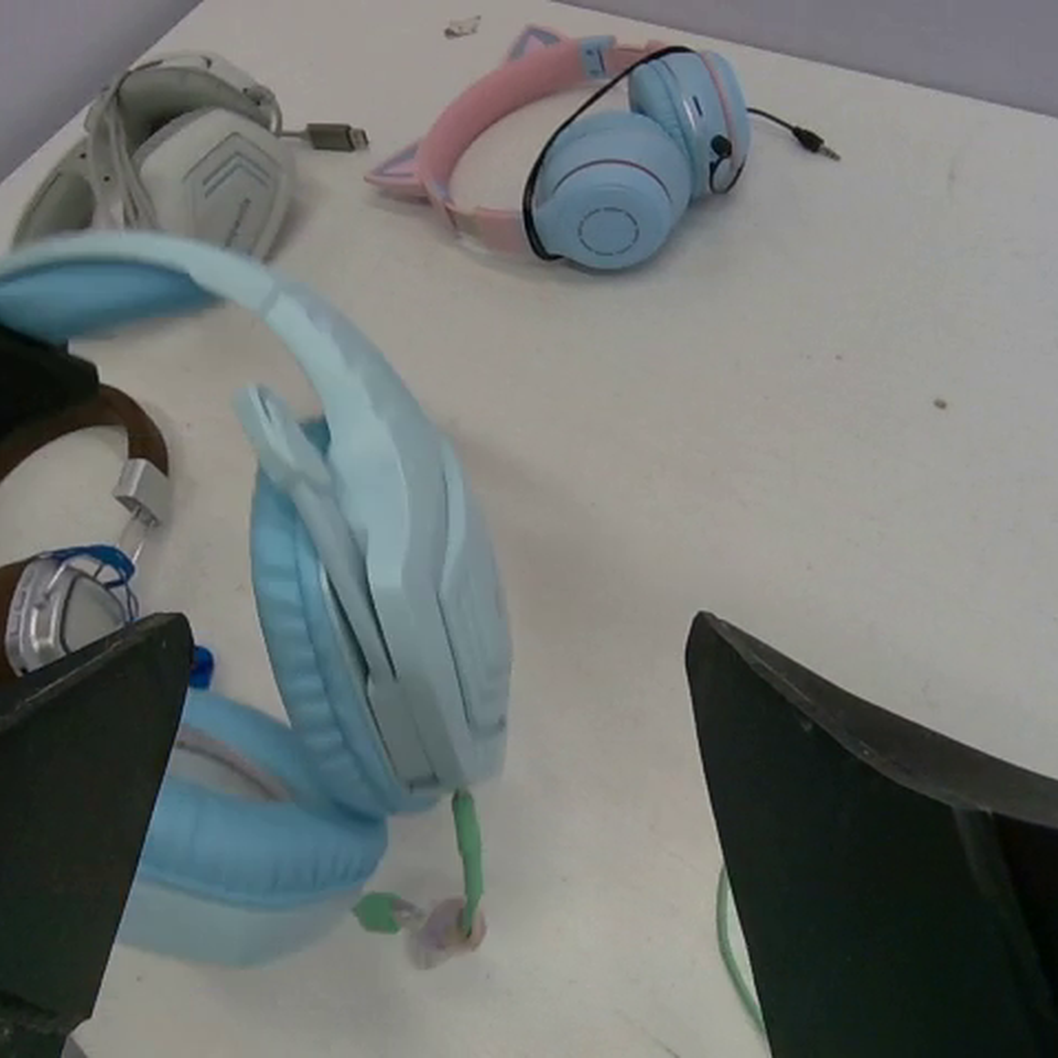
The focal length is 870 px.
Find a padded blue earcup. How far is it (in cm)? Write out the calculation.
Pixel: (616, 181)
Opposite edges: (546, 162), (677, 218)
Size in pixels = √((677 − 546)² + (218 − 162)²) = 142 px
Real size ≈ 7.9 cm
Depth = focal length × real size / size in pixels = 870 × 7.9 / 142 = 48.4 cm
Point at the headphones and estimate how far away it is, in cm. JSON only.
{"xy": [375, 583], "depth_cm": 21.4}
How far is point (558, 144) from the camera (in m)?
0.478
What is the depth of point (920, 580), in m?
0.394
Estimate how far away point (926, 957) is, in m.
0.076
